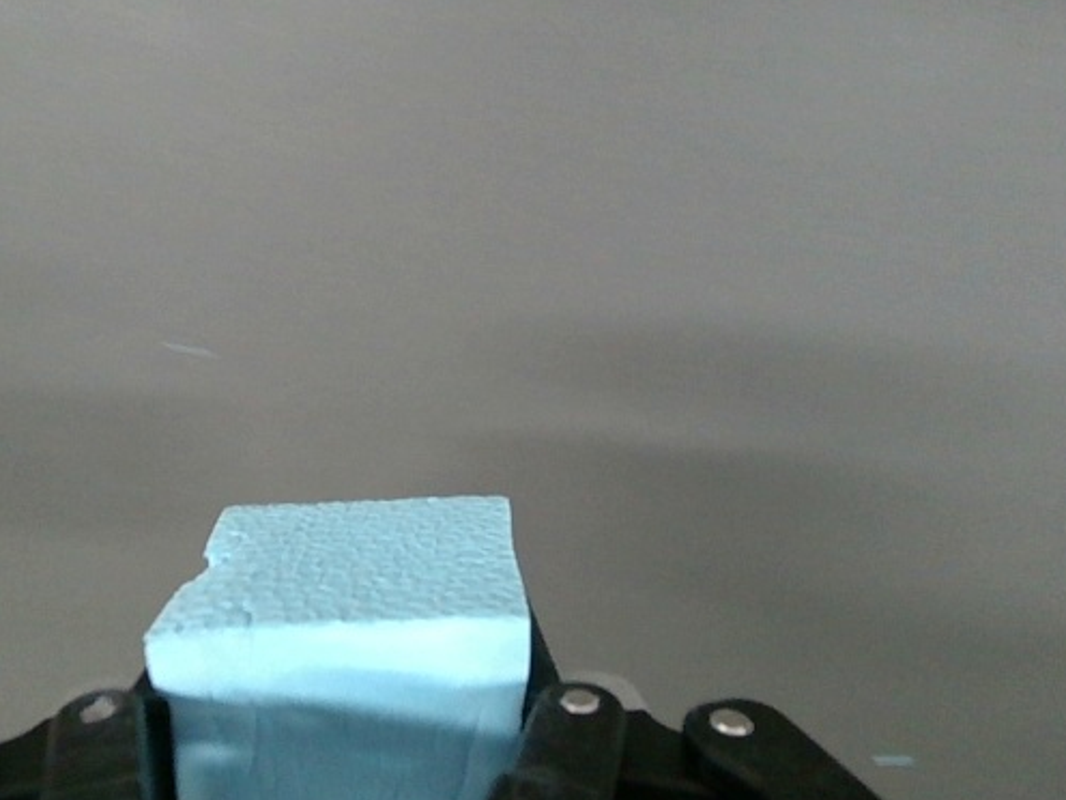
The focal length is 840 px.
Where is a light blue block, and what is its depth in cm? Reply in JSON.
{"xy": [340, 667], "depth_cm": 12.2}
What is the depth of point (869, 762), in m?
0.423
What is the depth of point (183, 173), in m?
0.367
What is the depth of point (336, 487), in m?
0.400
